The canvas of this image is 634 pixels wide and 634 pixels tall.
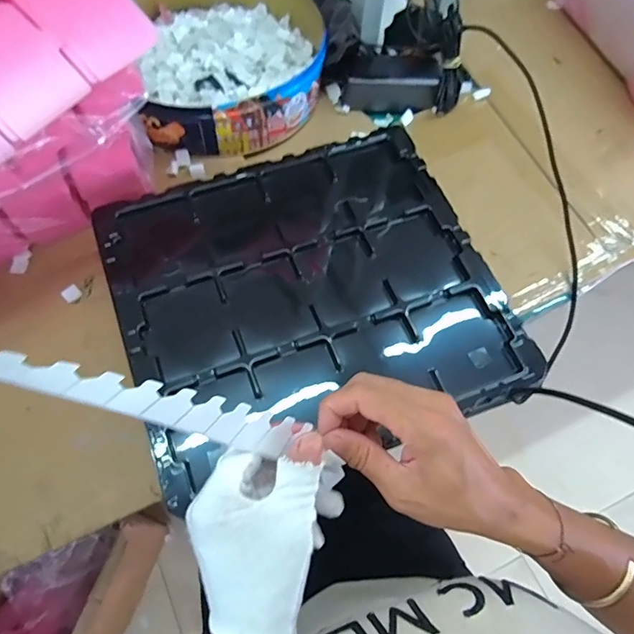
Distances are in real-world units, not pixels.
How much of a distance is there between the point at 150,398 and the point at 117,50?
0.334 m

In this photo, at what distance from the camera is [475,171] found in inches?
24.78

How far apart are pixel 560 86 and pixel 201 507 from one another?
72.2cm

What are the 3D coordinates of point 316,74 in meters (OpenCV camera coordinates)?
(-0.003, -0.323, 0.640)

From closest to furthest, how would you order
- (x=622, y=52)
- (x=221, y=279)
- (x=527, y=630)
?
(x=527, y=630)
(x=221, y=279)
(x=622, y=52)

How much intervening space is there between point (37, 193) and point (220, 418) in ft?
1.367

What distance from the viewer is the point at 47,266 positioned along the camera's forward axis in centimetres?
54.4

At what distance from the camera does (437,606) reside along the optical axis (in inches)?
11.54

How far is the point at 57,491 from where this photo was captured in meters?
0.445

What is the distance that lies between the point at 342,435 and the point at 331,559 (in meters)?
0.325

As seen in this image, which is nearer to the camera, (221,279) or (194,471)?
(194,471)

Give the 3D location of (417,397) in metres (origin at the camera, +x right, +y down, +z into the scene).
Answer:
(0.063, 0.052, 0.296)

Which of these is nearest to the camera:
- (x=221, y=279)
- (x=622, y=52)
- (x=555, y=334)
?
(x=221, y=279)

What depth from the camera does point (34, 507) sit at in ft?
1.420

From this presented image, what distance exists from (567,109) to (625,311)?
0.914 meters

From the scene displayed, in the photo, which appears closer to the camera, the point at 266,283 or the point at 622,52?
the point at 266,283

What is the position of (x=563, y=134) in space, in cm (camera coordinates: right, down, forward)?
(32.3, -23.8, 64.5)

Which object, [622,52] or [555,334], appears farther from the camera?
[622,52]

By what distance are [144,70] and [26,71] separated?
0.305m

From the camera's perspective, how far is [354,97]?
2.187 feet

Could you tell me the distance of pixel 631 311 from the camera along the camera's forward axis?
4.451 ft

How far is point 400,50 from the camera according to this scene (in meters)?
0.658

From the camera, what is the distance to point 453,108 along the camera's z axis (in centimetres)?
67.0
